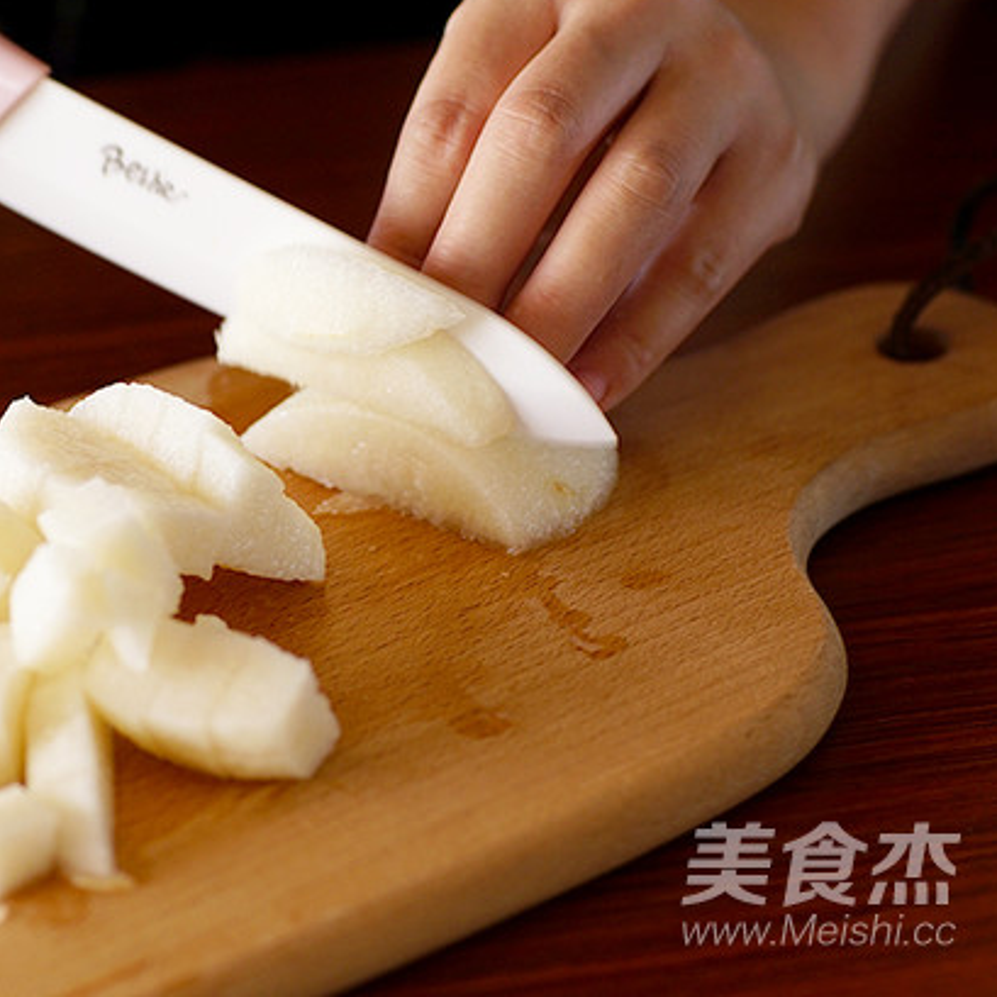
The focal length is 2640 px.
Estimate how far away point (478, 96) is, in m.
0.566
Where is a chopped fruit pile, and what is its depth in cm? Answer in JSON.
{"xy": [23, 632], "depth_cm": 47.5}
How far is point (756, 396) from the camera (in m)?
0.600
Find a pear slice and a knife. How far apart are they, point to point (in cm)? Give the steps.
Pear slice: pixel (435, 469), depth ≈ 54.4 cm
Knife: pixel (159, 196), depth ≈ 57.5 cm
Difference in the image plane ≈ 8.3 cm
Depth difference = 57.5 - 54.4 = 3.1 cm
Straight-line distance = √(difference in the image plane² + depth difference²) = √(8.3² + 3.1²) = 8.9 cm
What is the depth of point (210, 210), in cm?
57.1
